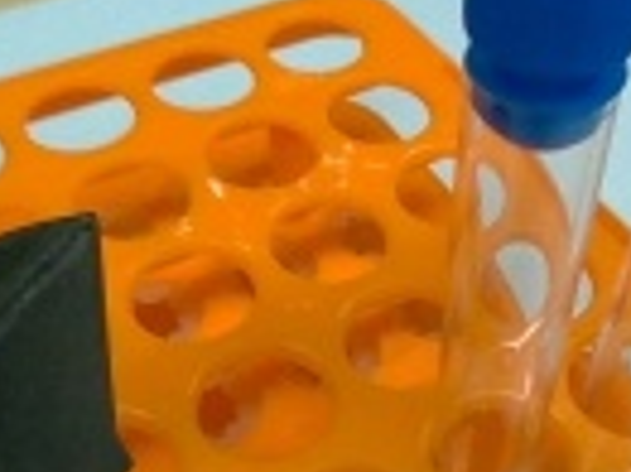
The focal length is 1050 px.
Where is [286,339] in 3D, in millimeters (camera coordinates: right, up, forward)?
(-4, -15, 148)

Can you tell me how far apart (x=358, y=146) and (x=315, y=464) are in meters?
0.062

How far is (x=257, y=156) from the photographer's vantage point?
181 mm

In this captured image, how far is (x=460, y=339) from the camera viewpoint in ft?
0.386

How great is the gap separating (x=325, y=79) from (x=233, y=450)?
76 mm

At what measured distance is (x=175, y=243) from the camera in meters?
0.161

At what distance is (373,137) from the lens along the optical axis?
0.608 feet

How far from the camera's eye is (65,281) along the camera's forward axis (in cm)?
8.9

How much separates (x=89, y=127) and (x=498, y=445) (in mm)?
113

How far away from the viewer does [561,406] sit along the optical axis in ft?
0.457

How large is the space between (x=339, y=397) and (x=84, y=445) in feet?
0.174

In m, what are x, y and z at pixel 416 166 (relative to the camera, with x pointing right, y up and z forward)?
(0.017, 0.012, 0.174)

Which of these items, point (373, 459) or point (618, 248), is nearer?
point (373, 459)

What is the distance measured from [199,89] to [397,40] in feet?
0.129

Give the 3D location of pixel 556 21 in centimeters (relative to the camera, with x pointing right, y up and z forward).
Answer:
(1.9, 1.7, 8.2)

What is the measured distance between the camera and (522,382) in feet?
0.396

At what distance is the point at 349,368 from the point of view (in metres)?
0.145

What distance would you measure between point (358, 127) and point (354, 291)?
0.043 metres

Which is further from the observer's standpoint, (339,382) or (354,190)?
(354,190)

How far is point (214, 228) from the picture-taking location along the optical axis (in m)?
0.163
